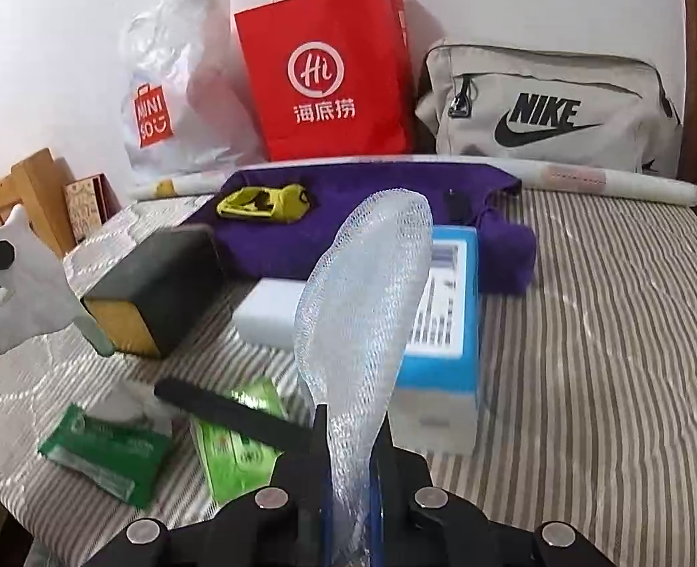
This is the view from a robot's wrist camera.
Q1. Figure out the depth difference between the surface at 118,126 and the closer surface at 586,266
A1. 18.7 in

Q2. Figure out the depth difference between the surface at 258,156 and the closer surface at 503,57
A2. 7.8 in

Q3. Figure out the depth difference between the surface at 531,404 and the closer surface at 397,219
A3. 4.2 in

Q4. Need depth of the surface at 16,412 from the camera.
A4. 11.1 in

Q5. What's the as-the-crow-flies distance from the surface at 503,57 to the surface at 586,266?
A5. 12.3 in

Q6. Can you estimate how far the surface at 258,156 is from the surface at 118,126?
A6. 17.6 in

